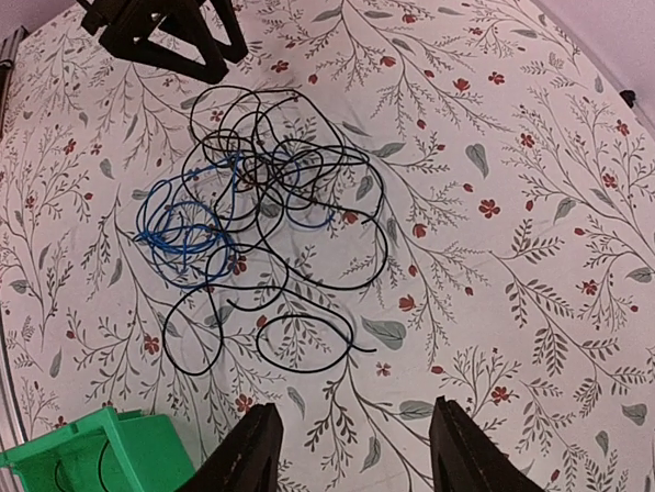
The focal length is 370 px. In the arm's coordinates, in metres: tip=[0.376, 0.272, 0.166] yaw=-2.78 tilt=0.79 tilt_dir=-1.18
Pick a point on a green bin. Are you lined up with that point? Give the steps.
Green bin: at (145, 460)
Spot straight below the gripper: (360, 384)
Error right in the picture ≈ -0.129 m
Error up in the picture ≈ -0.052 m
Picture right, in the arm's axes = (cos(yaw), sin(yaw)) = (cos(-2.78), sin(-2.78)) = (-0.935, -0.354)
Picture up, in the arm's axes = (-sin(yaw), cos(yaw)) = (0.354, -0.935)
Move = error right · picture right + error up · picture up = -0.129 · (-0.935, -0.354) + (-0.052) · (0.354, -0.935) = (0.102, 0.094) m
Goal = tip + move = (0.376, 0.272) + (0.102, 0.094) = (0.478, 0.366) m
Length of the move = √(0.102² + 0.094²) = 0.139 m
Lined up (within 0.02 m)? 0.139 ≥ 0.02, so no
